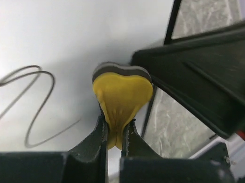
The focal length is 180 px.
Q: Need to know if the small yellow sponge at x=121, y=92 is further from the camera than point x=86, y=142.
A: yes
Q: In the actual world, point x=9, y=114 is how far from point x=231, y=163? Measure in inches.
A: ~17.7 inches
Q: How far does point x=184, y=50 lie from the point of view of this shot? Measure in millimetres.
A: Maybe 115 millimetres.
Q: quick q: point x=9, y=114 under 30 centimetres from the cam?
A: yes
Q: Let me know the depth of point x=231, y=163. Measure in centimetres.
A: Roughly 39.7 centimetres.
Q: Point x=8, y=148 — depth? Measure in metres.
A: I'd estimate 0.133 metres.
